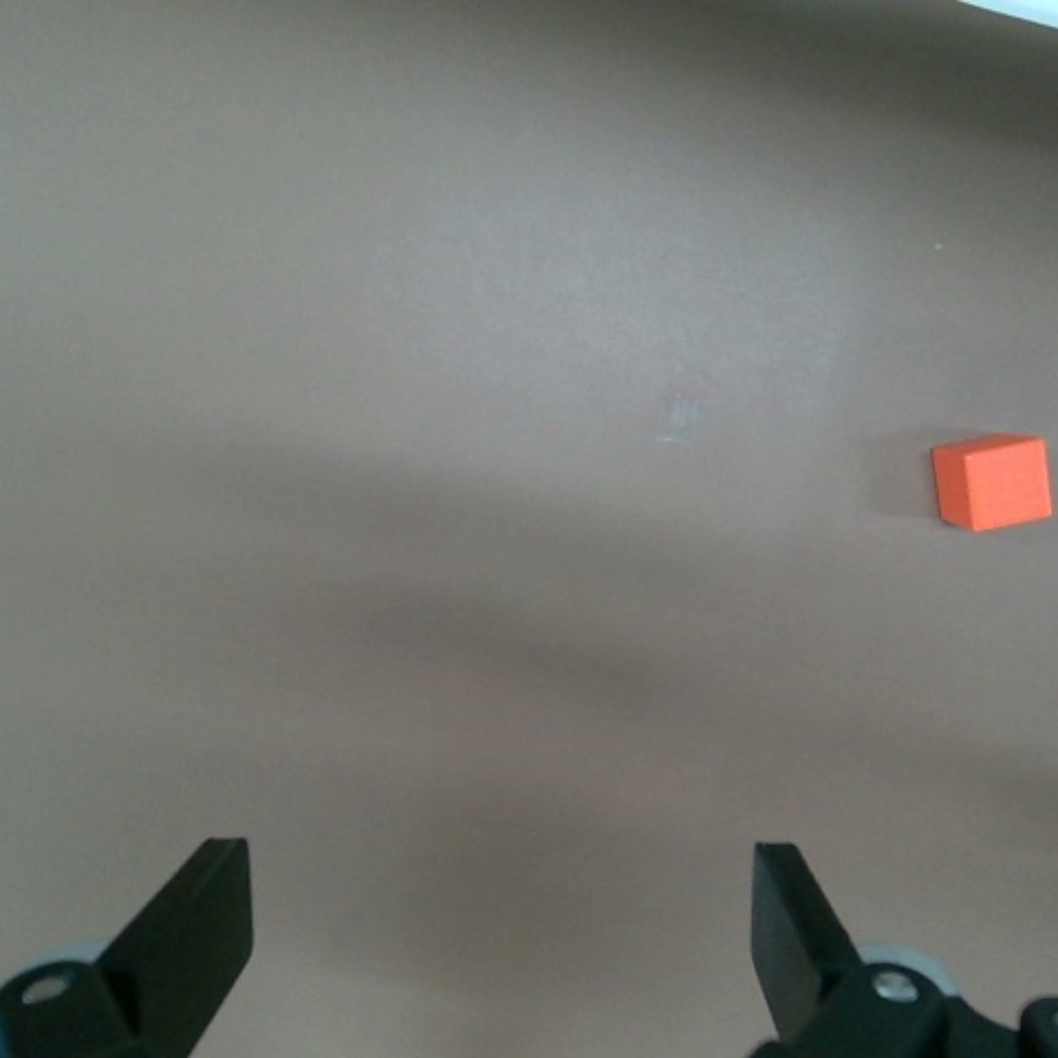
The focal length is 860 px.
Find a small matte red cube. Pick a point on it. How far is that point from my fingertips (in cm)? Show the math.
Where the fingertips would meet: at (504, 861), depth ≈ 16.4 cm
Small matte red cube: at (995, 479), depth ≈ 51.0 cm
Ahead = object depth − fingertip depth = 51.0 − 16.4 = 34.6 cm
Right of the fingertips ≈ 27.3 cm
Down from the fingertips ≈ -9.8 cm
Distance = √(ahead² + right² + down²) = √(34.6² + 27.3² + (-9.8)²) = 45.1 cm
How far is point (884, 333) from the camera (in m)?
0.539
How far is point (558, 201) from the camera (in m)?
0.526
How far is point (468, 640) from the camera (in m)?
0.580
